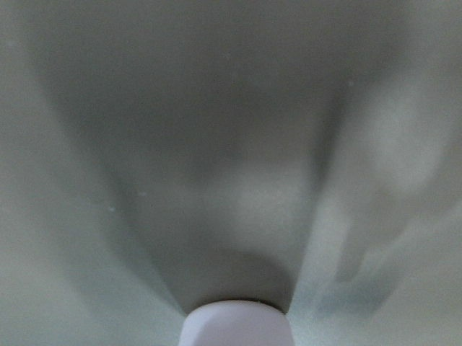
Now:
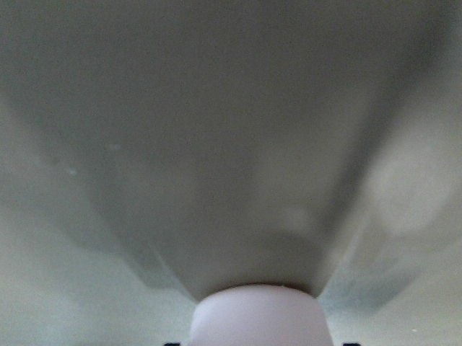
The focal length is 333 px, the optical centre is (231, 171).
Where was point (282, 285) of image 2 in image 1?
[258, 301]
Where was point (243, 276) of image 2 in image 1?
[227, 292]
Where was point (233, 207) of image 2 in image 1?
[216, 235]
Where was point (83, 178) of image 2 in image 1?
[107, 210]
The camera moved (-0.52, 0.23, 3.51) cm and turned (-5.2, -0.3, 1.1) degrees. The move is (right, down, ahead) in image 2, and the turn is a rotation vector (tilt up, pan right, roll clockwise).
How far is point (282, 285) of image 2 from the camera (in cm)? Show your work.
Same point in image 1: (258, 301)
Lens distortion: small
Without the rotation = (258, 301) rotated by (5.2, 0.3, -1.1) degrees = (261, 267)
Shift in x = 261 - 282 = -21 px
Pixels from centre = 261 - 231 = 30 px
Depth = (focal length * move right - pixels from centre * move ahead) / shift = (333 * (-0.52) - 30 * 3.51) / (-21) = (-173.16 - 105.3) / (-21) = -278.46 / (-21) = 13.3 cm
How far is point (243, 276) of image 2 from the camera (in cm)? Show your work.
Same point in image 1: (227, 292)
Lens distortion: small
Without the rotation = (227, 292) rotated by (5.2, 0.3, -1.1) degrees = (231, 259)
Shift in y = 259 - 276 = -17 px
Pixels from centre = 259 - 171 = 88 px
Depth = (focal length * move down - pixels from centre * move ahead) / shift = (333 * 0.23 - 88 * 3.51) / (-17) = (76.59 - 308.88) / (-17) = -232.29 / (-17) = 13.7 cm
